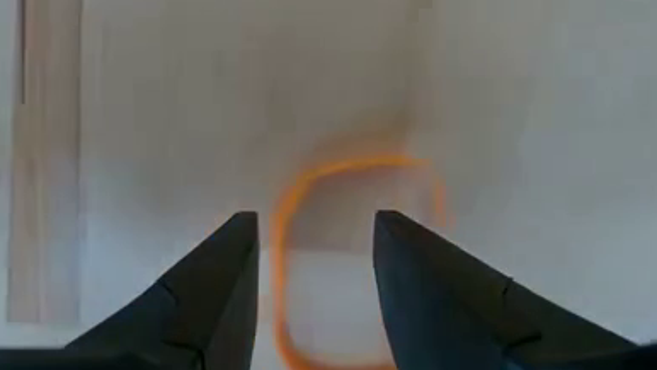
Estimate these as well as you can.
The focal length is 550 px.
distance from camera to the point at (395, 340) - 3.8in
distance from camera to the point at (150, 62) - 4.4in
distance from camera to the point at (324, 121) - 5.0in
